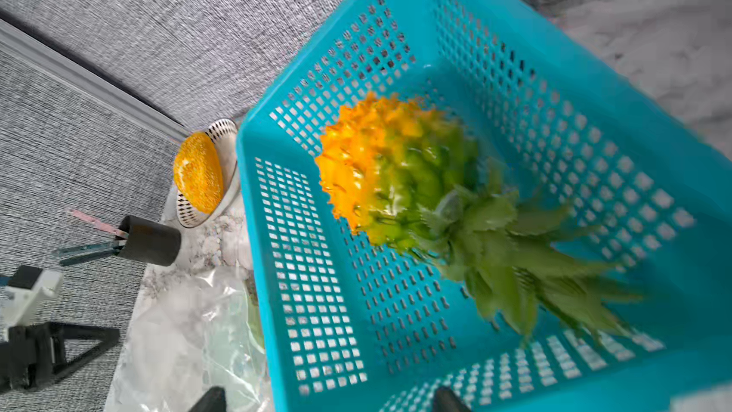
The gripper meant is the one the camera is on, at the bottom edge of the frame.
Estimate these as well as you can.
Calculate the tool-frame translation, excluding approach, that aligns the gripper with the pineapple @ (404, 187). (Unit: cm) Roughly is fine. It's 5 cm right and 3 cm up in the gripper's frame.
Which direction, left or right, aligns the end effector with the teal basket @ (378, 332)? Should be right.
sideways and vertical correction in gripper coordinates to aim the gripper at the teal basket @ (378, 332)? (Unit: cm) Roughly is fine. Go 5 cm right and 12 cm down.
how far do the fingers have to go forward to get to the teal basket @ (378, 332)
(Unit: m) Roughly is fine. 0.17 m along the approach axis.
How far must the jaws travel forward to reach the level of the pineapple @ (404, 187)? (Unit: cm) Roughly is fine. 13 cm or so.
